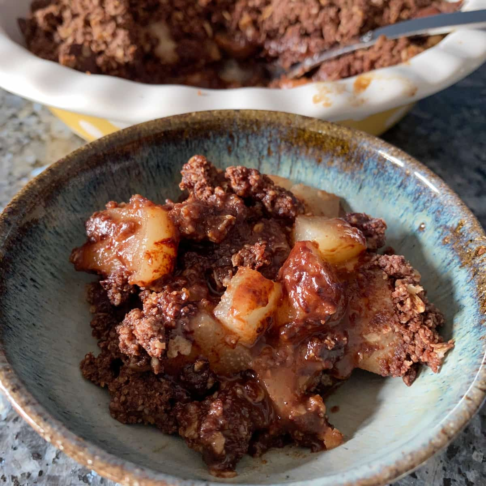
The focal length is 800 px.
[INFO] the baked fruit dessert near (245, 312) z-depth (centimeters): 22.9
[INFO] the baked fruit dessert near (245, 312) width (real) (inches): 4.1
